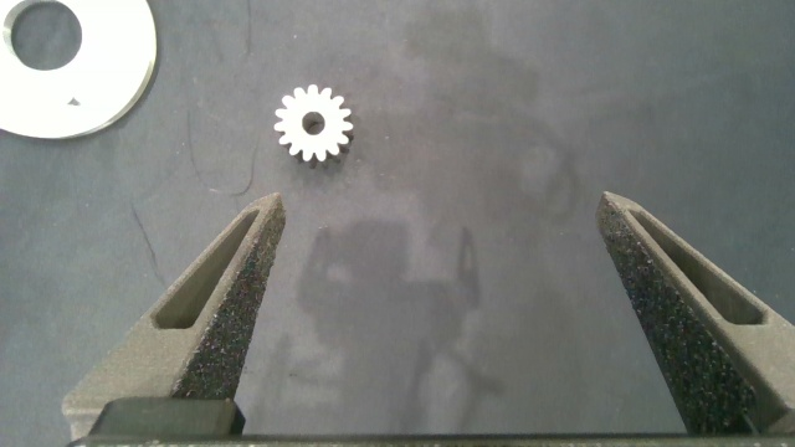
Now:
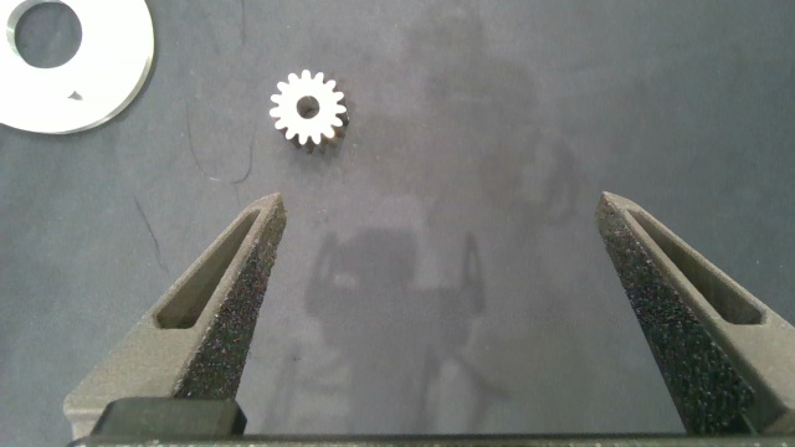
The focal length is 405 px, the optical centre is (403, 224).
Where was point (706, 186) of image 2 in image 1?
[708, 214]
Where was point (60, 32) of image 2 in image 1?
[59, 33]
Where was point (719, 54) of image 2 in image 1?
[727, 82]
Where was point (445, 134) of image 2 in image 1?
[450, 153]
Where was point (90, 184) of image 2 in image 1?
[86, 191]
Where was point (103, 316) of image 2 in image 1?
[96, 326]
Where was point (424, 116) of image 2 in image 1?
[430, 133]
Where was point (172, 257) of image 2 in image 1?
[168, 269]
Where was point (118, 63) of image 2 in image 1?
[119, 69]
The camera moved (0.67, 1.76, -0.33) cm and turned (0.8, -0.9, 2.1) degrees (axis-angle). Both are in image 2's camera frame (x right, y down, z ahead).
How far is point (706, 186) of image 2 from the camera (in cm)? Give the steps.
In image 1: (708, 214)
Lens distortion: small
Without the rotation = (708, 214) rotated by (-0.8, 0.9, -2.1) degrees = (717, 208)
Parallax in y = 208 − 186 = 22 px
Pixels from centre = 208 − 224 = -16 px
Depth = (focal length × move down − pixels from centre × move ahead) / parallax = (405 × 1.76 − (-16) × (-0.33)) / 22 = (712.8 − 5.28) / 22 = 707.52 / 22 = 32.2 cm
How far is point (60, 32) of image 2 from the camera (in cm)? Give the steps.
In image 1: (59, 33)
Lens distortion: small
Without the rotation = (59, 33) rotated by (-0.8, 0.9, -2.1) degrees = (65, 55)
Parallax in y = 55 − 32 = 23 px
Pixels from centre = 55 − 224 = -169 px
Depth = (focal length × move down − pixels from centre × move ahead) / parallax = (405 × 1.76 − (-169) × (-0.33)) / 23 = (712.8 − 55.77) / 23 = 657.03 / 23 = 28.6 cm
